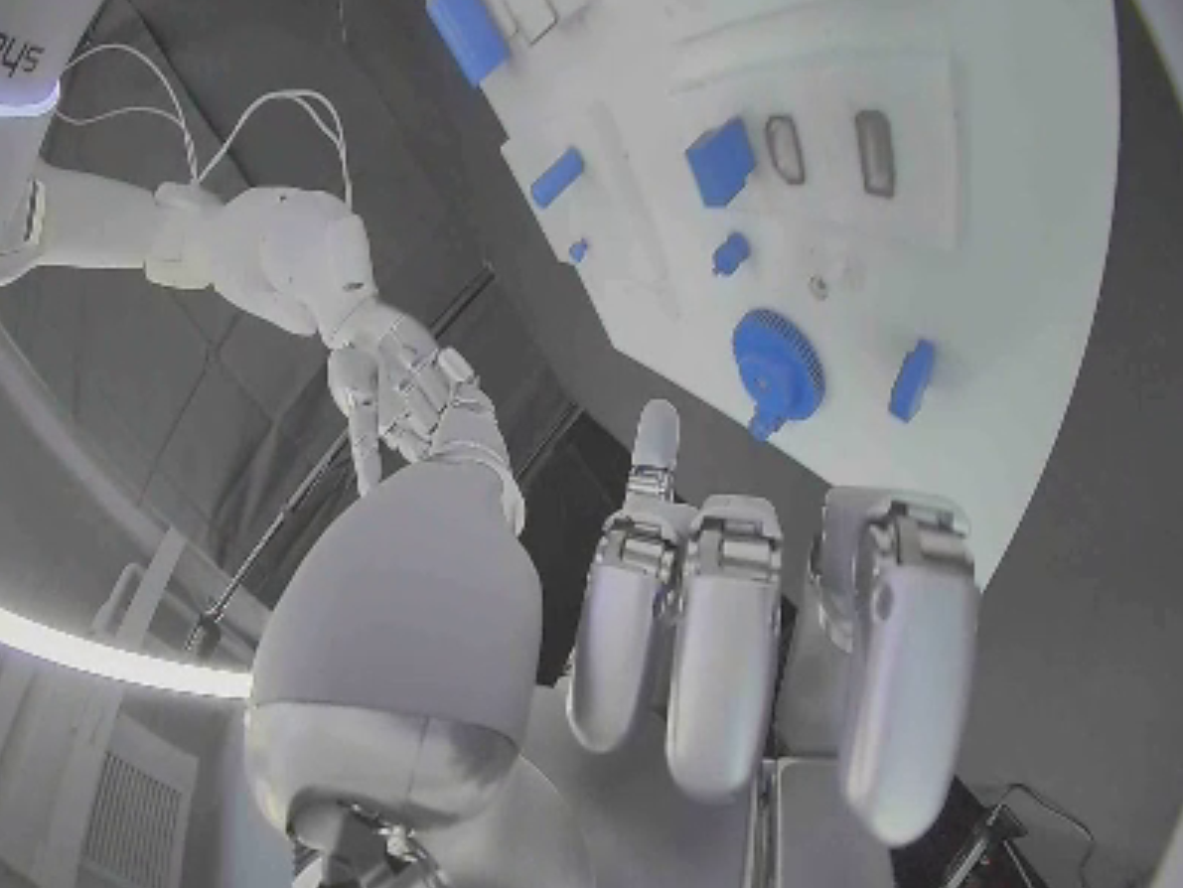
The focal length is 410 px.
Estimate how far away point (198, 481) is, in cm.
103.2
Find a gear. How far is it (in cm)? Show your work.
Pixel: (773, 362)
Endpoints: (764, 307), (792, 420)
Size in pixels = √((792 - 764)² + (420 - 307)²) = 116 px
Real size ≈ 5.5 cm
Depth = focal length × real size / size in pixels = 410 × 5.5 / 116 = 19.4 cm
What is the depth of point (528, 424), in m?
1.330
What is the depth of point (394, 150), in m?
0.952
